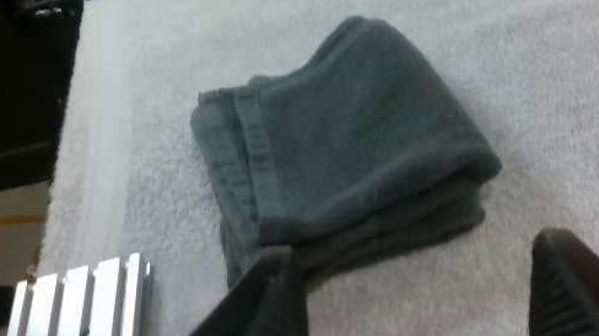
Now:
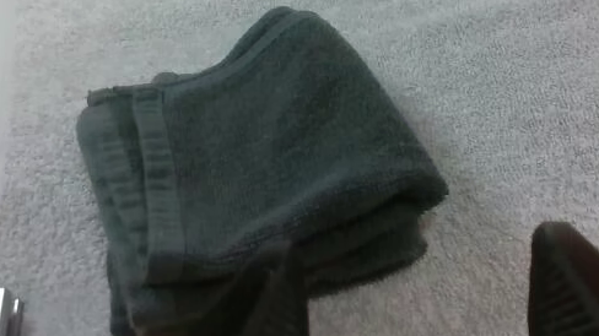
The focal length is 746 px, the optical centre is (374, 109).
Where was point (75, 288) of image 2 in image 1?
[195, 255]
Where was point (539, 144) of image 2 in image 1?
[583, 126]
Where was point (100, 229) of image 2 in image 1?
[212, 206]
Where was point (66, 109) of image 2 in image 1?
[177, 109]
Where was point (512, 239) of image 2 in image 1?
[559, 207]
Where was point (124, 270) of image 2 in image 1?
[240, 233]
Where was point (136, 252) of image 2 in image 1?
[248, 219]
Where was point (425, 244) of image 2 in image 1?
[483, 212]
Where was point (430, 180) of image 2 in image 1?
[485, 157]
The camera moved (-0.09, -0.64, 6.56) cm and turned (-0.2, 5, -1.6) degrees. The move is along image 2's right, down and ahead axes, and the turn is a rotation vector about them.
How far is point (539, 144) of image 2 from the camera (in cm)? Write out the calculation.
In image 1: (583, 126)
Lens distortion: small
With the camera's turn undone = (583, 126) rotated by (0.2, -5, 1.6) degrees = (514, 128)
Shift in x = 514 - 539 = -25 px
Pixels from centre = 514 - 374 = 140 px
Depth = (focal length * move right - pixels from centre * move ahead) / shift = (746 * (-0.09) - 140 * 6.56) / (-25) = (-67.14 - 918.4) / (-25) = -985.54 / (-25) = 39.4 cm
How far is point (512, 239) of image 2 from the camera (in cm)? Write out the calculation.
In image 1: (559, 207)
Lens distortion: small
With the camera's turn undone = (559, 207) rotated by (0.2, -5, 1.6) degrees = (488, 207)
Shift in y = 207 - 239 = -32 px
Pixels from centre = 207 - 109 = 98 px
Depth = (focal length * move down - pixels from centre * move ahead) / shift = (746 * (-0.64) - 98 * 6.56) / (-32) = (-477.44 - 642.88) / (-32) = -1120.32 / (-32) = 35.0 cm
